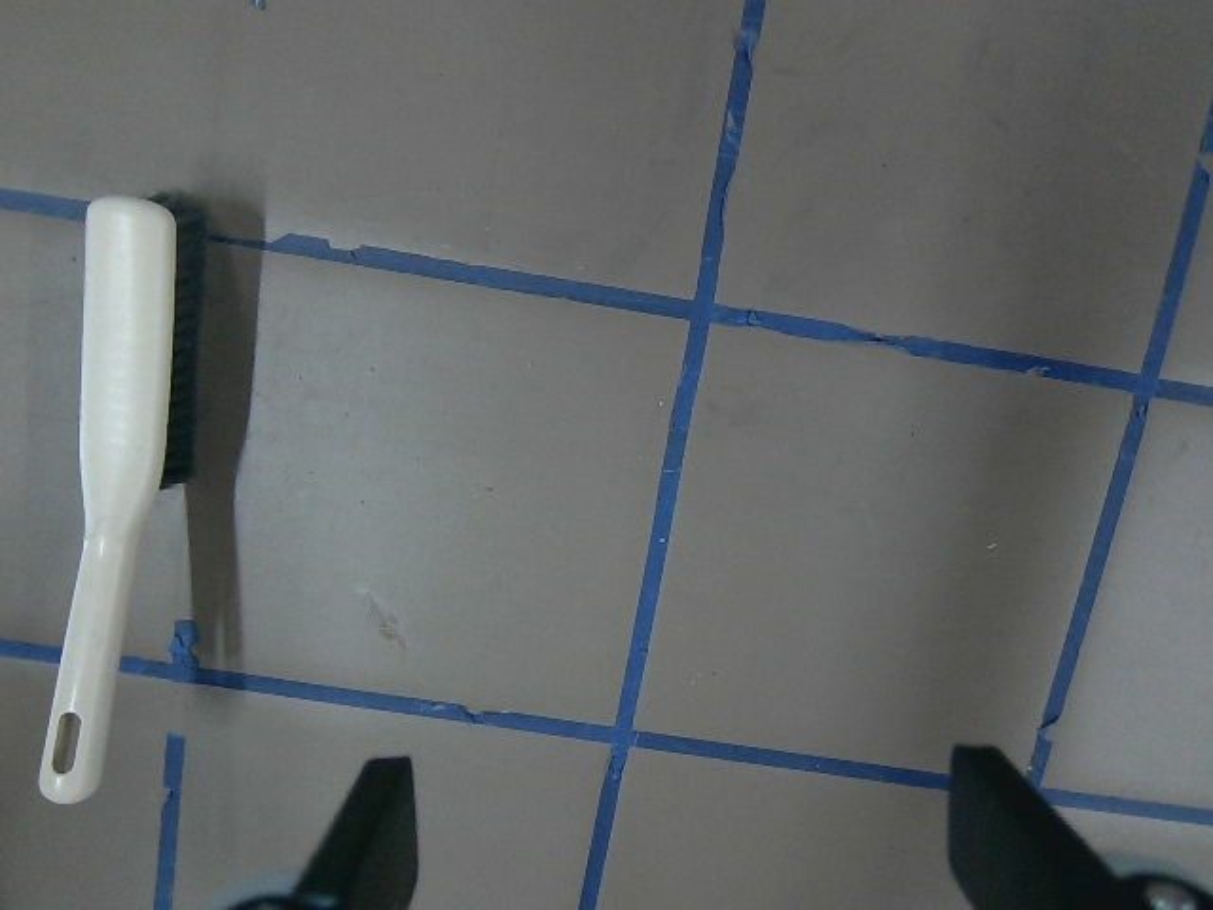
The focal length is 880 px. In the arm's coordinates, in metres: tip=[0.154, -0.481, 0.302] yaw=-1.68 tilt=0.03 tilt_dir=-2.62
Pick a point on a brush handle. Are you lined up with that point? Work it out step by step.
Brush handle: at (127, 232)
Spot straight below the gripper: (625, 486)
Offset right in the picture: about -0.220 m
Offset up in the picture: about 0.131 m
Picture right, in the arm's axes = (cos(yaw), sin(yaw)) = (cos(-1.68), sin(-1.68)) = (-0.109, -0.994)
Picture up, in the arm's axes = (-sin(yaw), cos(yaw)) = (0.994, -0.109)
Move = offset right * picture right + offset up * picture up = -0.220 * (-0.109, -0.994) + 0.131 * (0.994, -0.109) = (0.154, 0.204) m
Target = tip + move = (0.154, -0.481) + (0.154, 0.204) = (0.308, -0.277) m
Length of the move = sqrt(0.154^2 + 0.204^2) = 0.256 m
Lined up (within 0.02 m)? 0.256 >= 0.02, so no
